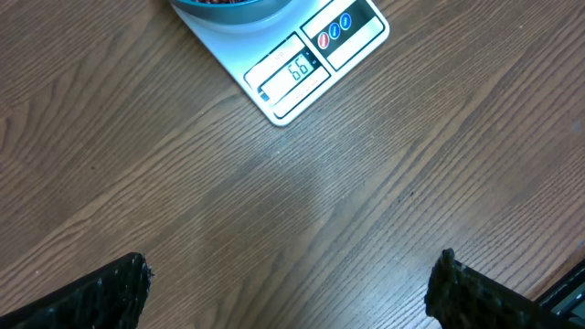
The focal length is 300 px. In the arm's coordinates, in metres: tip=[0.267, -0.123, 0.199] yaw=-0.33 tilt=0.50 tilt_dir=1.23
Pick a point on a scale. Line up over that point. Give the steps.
Scale: pixel (287, 54)
Going straight down, the gripper lands at: (291, 208)
Error right in the image ≈ -0.006 m
Error up in the image ≈ 0.149 m
Image right, in the arm's axes = (cos(yaw), sin(yaw)) = (cos(-0.33), sin(-0.33)) = (0.946, -0.324)
Image up, in the arm's axes = (-sin(yaw), cos(yaw)) = (0.324, 0.946)
Move = error right · image right + error up · image up = -0.006 · (0.946, -0.324) + 0.149 · (0.324, 0.946) = (0.043, 0.143) m
Target = tip + move = (0.267, -0.123) + (0.043, 0.143) = (0.310, 0.020) m
Length of the move = √(0.043² + 0.143²) = 0.149 m
Lined up before moving (within 0.02 m)? 0.149 ≥ 0.02, so no
